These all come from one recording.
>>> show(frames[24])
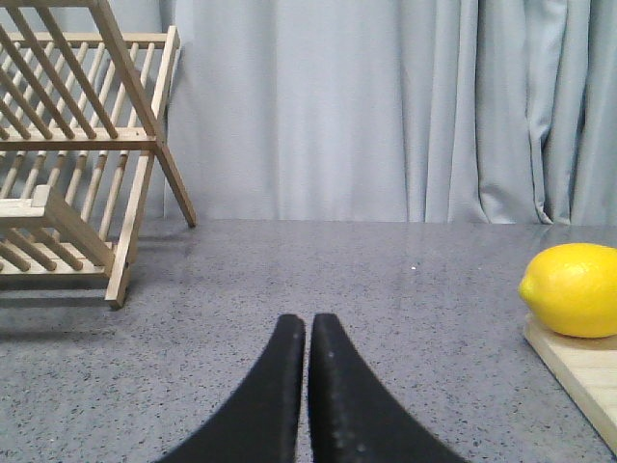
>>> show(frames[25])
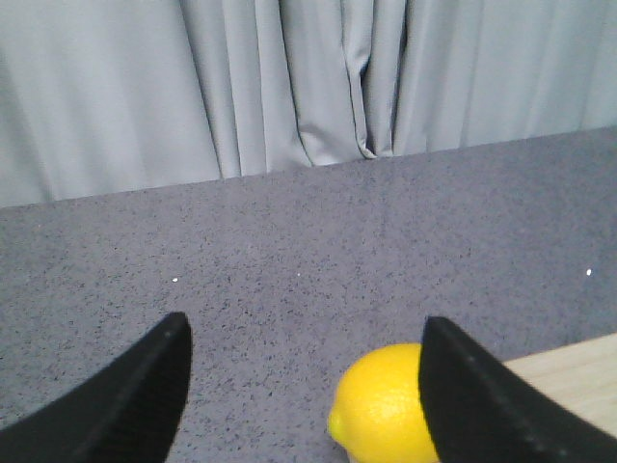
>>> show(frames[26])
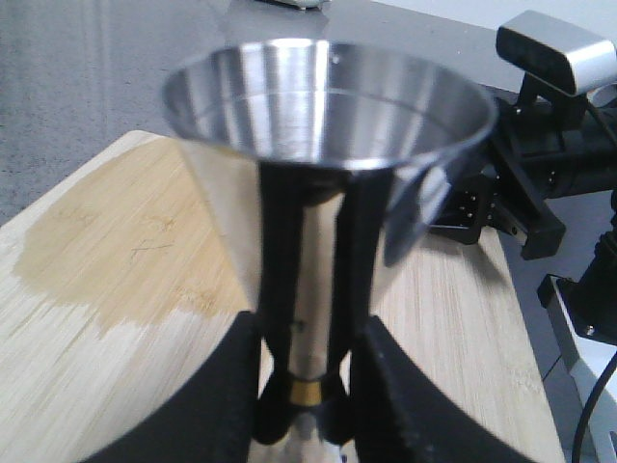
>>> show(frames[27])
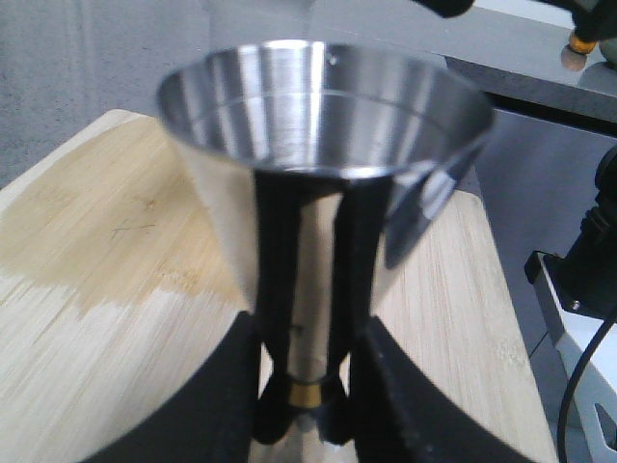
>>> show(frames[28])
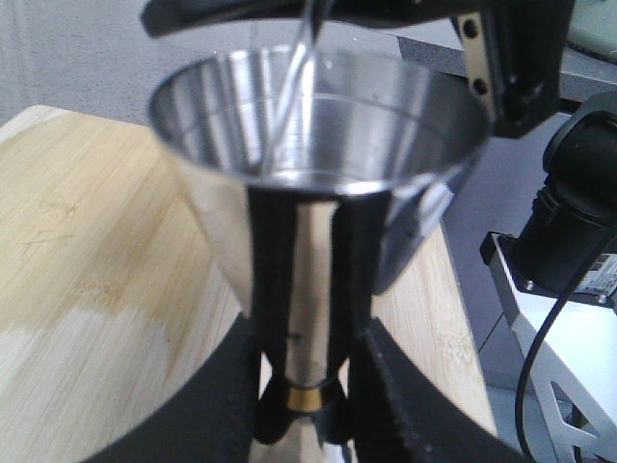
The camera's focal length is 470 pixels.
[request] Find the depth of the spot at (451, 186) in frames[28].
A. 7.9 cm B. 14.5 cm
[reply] A.
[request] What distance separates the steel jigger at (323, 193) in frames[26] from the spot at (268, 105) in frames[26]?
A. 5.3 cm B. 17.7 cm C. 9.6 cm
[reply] A.
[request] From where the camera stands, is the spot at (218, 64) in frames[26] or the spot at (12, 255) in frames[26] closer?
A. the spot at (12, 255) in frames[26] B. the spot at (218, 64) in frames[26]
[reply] B.
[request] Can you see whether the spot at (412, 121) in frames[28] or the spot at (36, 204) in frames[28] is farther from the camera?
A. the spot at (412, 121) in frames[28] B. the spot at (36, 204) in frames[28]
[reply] B.
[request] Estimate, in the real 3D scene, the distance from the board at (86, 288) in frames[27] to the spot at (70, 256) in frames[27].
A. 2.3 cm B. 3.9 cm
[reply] A.
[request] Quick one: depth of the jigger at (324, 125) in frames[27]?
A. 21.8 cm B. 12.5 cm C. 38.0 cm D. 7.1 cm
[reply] B.
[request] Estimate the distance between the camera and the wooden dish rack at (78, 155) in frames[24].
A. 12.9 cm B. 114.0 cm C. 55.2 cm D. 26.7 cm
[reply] C.
